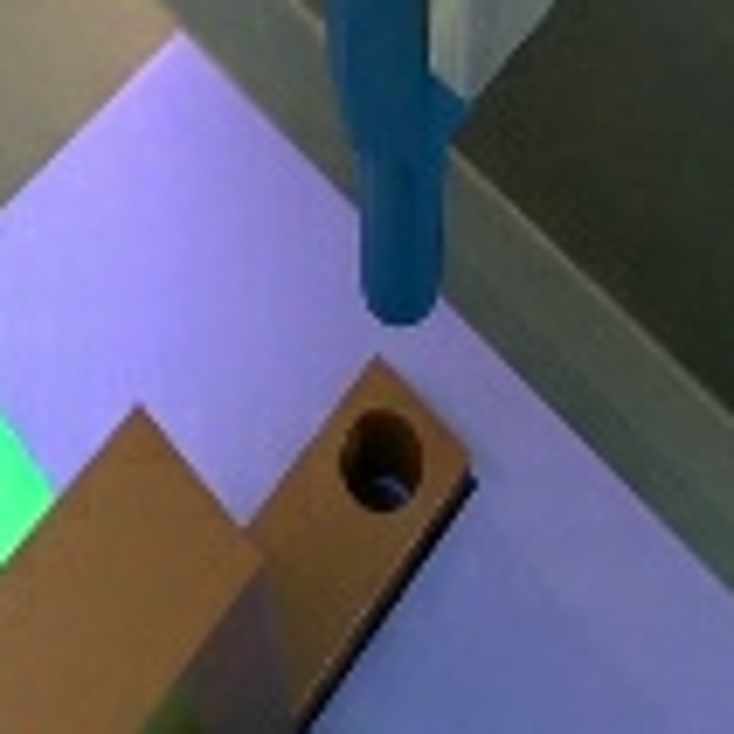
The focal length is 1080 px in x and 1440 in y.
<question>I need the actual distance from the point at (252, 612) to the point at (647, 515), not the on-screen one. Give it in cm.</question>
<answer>About 11.7cm.</answer>
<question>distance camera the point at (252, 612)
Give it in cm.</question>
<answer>About 17.8cm.</answer>
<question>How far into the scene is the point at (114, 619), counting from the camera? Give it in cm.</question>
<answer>About 16.8cm.</answer>
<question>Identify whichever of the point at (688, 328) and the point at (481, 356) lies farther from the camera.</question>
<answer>The point at (688, 328).</answer>
